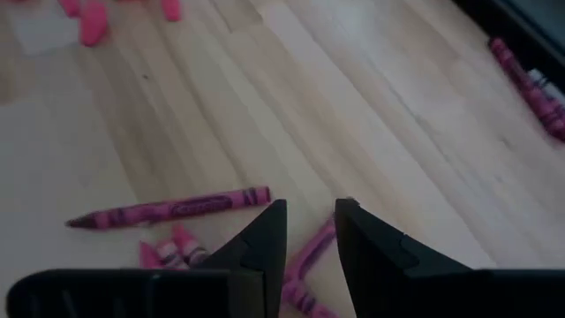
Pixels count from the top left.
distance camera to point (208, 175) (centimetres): 14.9
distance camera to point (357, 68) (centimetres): 19.2
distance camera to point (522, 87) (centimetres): 20.3
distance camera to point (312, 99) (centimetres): 17.6
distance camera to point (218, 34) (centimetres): 18.6
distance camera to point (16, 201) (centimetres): 13.1
